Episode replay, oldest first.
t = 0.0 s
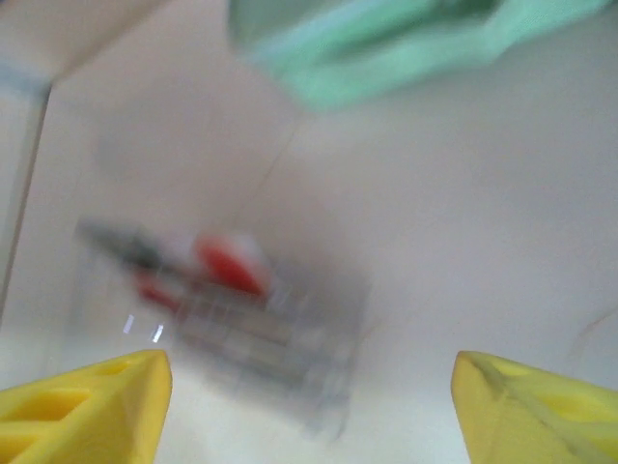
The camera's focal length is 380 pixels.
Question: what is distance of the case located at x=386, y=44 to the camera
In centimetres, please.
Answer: 23.0cm

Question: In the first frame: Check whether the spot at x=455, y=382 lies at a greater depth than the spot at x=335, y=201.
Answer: no

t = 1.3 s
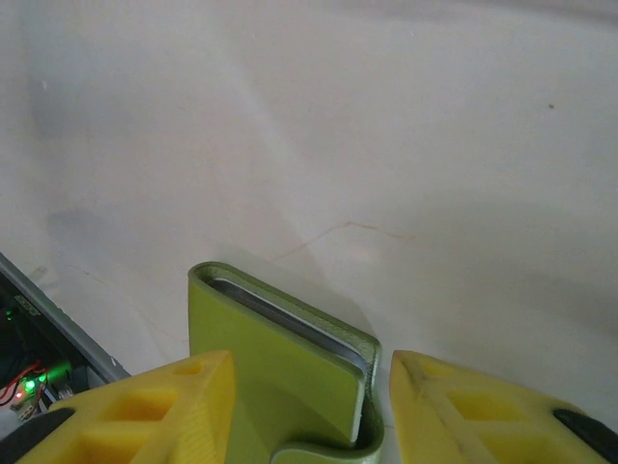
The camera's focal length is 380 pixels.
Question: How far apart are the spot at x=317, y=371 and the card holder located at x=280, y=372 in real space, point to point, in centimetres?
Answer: 1.6cm

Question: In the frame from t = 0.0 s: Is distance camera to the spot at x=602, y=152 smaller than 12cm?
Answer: no

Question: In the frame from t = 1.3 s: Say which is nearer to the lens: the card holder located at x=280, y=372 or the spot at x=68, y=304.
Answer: the card holder located at x=280, y=372

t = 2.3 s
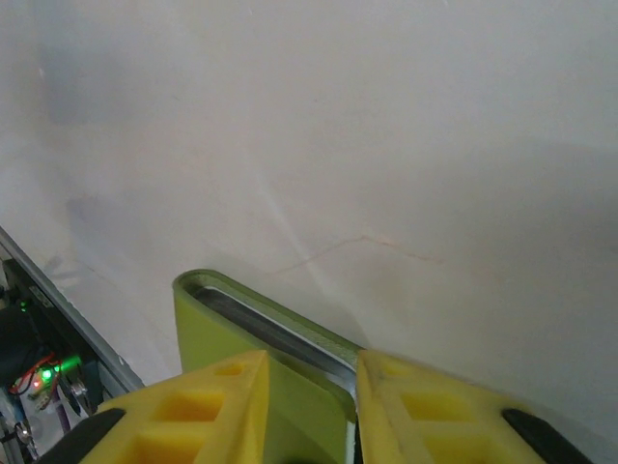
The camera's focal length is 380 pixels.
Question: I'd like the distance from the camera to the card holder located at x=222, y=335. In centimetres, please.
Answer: 11.4cm

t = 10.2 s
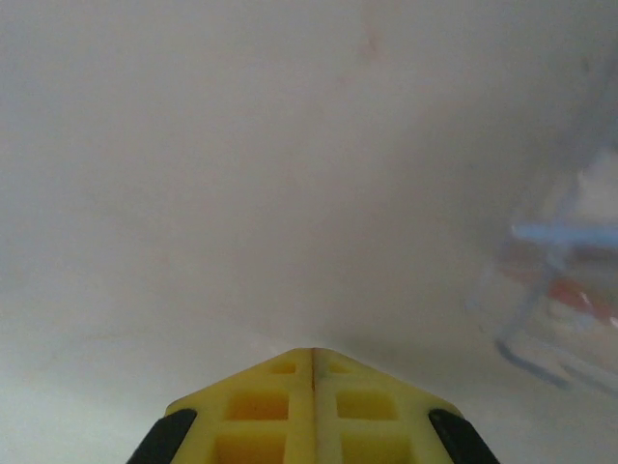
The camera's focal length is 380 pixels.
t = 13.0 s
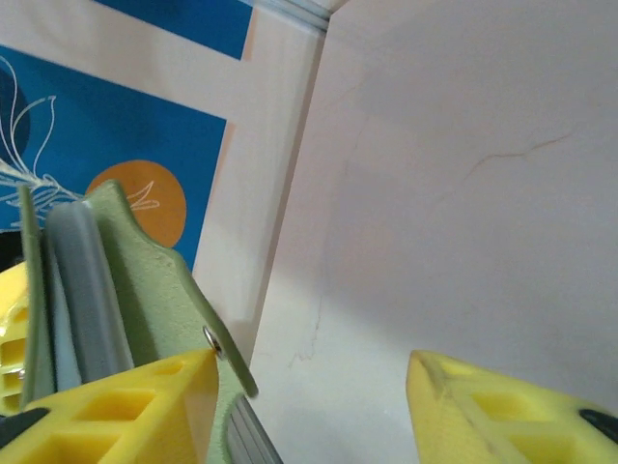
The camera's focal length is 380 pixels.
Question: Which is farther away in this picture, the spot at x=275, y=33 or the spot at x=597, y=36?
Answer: the spot at x=275, y=33

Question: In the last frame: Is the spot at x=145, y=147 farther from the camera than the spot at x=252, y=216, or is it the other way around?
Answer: the spot at x=252, y=216

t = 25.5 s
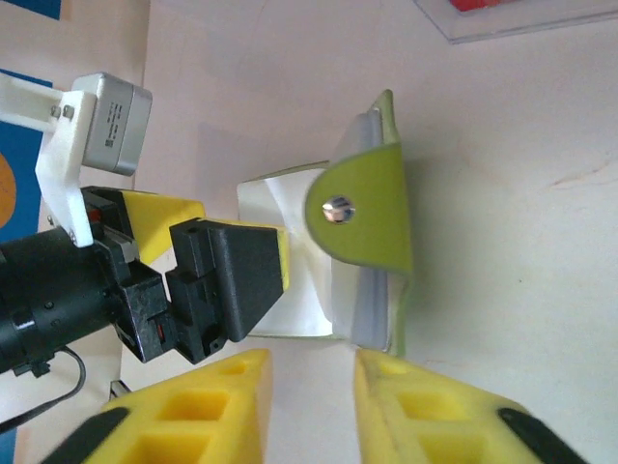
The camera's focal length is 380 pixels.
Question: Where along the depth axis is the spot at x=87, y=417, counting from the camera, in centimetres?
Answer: 61.9cm

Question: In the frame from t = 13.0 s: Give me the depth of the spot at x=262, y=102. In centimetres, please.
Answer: 69.7cm

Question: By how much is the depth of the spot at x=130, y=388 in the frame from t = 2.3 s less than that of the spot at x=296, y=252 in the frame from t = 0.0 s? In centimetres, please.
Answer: 6.2cm

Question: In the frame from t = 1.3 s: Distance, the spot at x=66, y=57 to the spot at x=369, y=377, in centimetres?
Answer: 20.8cm

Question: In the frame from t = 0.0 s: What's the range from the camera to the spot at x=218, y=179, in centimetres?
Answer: 38.2cm

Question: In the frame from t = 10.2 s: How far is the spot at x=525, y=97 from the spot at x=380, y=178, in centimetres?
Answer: 3.5cm

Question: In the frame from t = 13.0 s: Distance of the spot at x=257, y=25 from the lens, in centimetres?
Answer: 67.6cm

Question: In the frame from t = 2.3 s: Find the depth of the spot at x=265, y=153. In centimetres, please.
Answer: 10.5cm

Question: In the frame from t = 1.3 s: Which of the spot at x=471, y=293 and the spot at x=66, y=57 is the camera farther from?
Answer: the spot at x=66, y=57

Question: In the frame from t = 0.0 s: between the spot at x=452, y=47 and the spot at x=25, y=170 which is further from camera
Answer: the spot at x=25, y=170

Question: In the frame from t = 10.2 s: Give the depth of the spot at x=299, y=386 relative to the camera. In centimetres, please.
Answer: 7.2cm

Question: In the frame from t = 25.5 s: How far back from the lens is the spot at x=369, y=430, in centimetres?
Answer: 7.6cm

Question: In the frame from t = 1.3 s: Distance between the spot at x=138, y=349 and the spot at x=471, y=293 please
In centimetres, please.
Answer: 20.0cm

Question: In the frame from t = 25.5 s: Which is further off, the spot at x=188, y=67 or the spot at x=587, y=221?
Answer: the spot at x=188, y=67

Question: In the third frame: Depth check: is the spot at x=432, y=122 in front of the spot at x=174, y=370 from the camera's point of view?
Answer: yes

